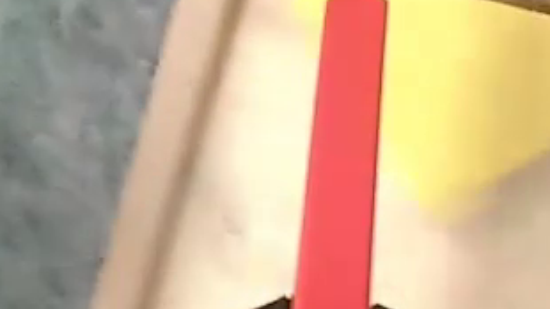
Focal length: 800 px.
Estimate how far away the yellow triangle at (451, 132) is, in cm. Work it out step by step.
Real size ≈ 4.7 cm
Edge pixels: (433, 208), (484, 1)
Apparent size = sqrt((484 - 433)^2 + (208 - 1)^2) = 213 px
Depth = focal length * real size / apparent size = 800 * 4.7 / 213 = 17.7 cm
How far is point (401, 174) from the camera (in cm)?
18.3
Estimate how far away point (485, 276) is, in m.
0.19
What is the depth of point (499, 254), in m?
0.18
